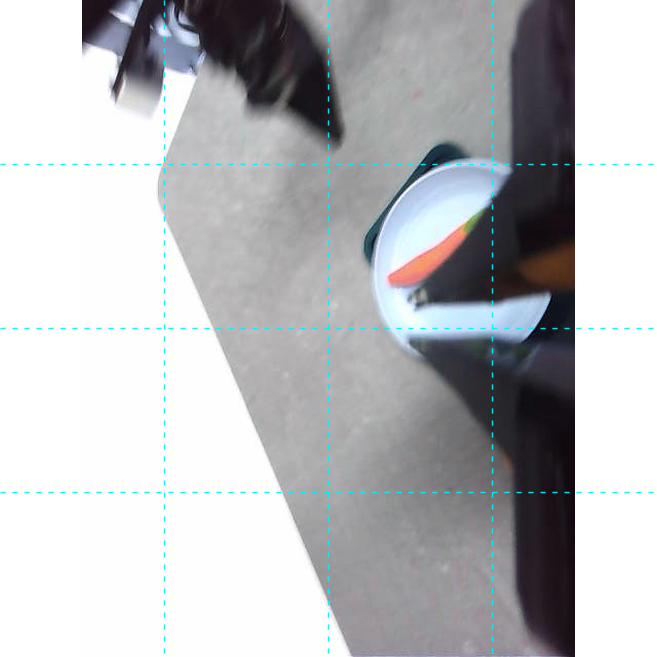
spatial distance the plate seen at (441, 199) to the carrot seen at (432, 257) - 6 cm
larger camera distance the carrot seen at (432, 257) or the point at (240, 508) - the point at (240, 508)
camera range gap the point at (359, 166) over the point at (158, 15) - 31 cm
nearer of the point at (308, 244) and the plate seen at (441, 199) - the plate seen at (441, 199)
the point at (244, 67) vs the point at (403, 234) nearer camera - the point at (244, 67)
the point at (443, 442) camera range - 51 cm
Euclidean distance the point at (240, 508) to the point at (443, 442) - 34 cm
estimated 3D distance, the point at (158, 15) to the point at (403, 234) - 32 cm
